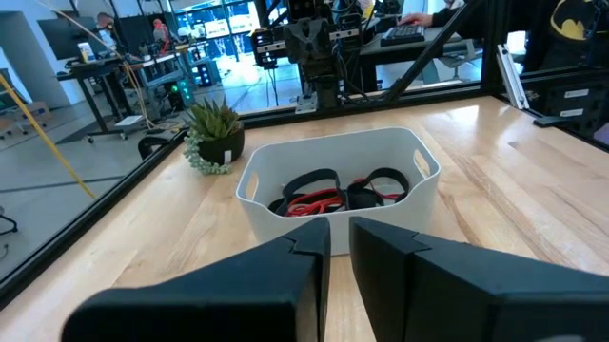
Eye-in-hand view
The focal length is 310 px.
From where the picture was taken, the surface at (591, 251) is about 10.6 in away.
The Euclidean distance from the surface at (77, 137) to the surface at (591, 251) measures 204.9 in.
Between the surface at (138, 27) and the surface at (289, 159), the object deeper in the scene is the surface at (138, 27).
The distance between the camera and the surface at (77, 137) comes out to 164.4 in.
